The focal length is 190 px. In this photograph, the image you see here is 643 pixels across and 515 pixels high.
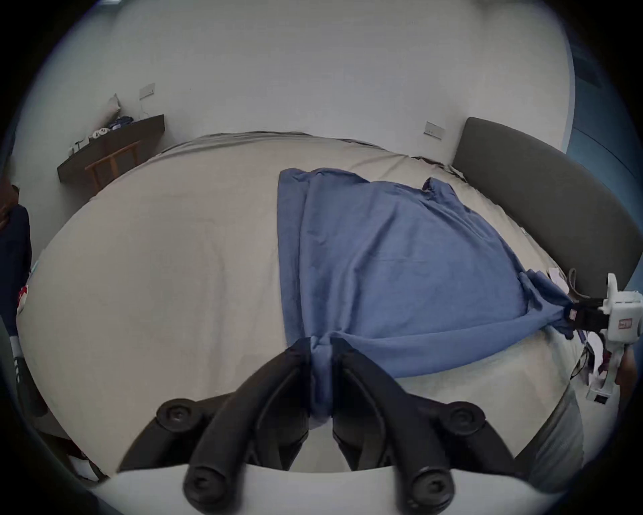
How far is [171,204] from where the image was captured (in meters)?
0.31

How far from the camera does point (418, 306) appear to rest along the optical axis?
0.21m

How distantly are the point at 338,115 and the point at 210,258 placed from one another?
4.076 feet

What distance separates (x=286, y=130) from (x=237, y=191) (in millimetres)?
990

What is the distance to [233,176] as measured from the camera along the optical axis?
17.17 inches

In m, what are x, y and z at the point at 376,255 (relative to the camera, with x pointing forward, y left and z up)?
(0.263, -0.078, 0.004)

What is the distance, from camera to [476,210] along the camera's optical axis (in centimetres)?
55.6

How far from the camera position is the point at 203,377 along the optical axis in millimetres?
124

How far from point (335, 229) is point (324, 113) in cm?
112.4

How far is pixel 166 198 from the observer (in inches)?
12.96

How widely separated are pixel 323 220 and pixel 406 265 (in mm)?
155

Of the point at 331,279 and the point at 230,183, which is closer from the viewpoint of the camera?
the point at 331,279

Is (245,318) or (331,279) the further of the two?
(331,279)

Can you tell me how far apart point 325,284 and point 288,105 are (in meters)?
1.25

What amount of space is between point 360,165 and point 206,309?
2.223ft

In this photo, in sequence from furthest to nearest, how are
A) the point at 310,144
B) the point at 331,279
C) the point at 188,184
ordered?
the point at 310,144, the point at 188,184, the point at 331,279

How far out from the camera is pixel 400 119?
3.319 ft

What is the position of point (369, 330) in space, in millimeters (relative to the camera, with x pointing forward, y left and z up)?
(186, -50, -76)

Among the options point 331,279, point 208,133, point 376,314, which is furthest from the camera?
point 208,133

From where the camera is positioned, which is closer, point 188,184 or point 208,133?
point 188,184

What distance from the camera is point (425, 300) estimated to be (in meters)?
0.22

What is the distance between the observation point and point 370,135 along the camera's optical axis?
110.6cm

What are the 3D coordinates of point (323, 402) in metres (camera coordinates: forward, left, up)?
(0.083, -0.001, -0.077)
